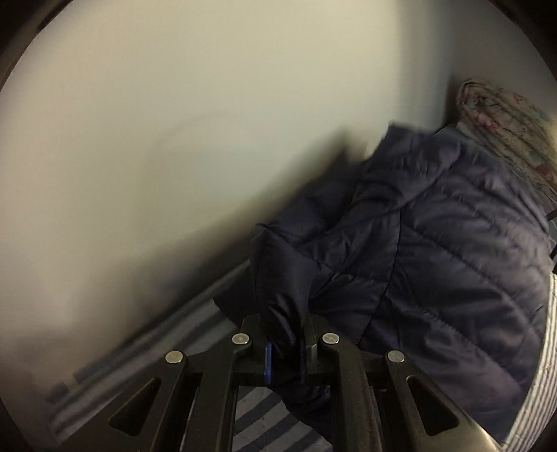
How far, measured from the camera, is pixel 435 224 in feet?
0.54

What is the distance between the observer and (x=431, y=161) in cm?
18.2

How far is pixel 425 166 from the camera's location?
0.596 feet

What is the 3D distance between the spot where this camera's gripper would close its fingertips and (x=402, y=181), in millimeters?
154

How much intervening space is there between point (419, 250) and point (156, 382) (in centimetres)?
18.9

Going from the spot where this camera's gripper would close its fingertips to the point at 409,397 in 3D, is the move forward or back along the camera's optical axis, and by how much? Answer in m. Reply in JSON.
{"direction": "back", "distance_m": 0.088}

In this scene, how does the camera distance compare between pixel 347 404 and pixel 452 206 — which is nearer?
pixel 347 404

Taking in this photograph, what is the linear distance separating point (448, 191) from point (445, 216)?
0.125 ft

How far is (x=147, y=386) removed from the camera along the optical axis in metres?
0.04

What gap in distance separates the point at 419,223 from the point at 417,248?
2.7 cm

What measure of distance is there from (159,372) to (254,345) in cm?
3.5

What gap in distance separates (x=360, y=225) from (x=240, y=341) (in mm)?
132

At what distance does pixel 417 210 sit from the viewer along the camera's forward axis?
0.17 meters

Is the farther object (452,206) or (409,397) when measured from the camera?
(452,206)

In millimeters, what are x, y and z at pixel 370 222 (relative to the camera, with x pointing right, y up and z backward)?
(73, 13, -167)

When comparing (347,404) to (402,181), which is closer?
(347,404)

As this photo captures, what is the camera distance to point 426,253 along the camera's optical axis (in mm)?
151

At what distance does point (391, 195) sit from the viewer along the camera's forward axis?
0.578 ft

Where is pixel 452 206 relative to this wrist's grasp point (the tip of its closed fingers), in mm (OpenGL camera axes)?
(173, 69, -39)

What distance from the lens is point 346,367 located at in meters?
0.06

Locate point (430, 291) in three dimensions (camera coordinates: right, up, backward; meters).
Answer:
(0.117, -0.042, -0.137)

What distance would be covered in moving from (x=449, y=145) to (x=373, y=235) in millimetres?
167

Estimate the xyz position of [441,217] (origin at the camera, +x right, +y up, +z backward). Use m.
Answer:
(0.154, 0.020, -0.165)

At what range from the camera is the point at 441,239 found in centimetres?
15.7
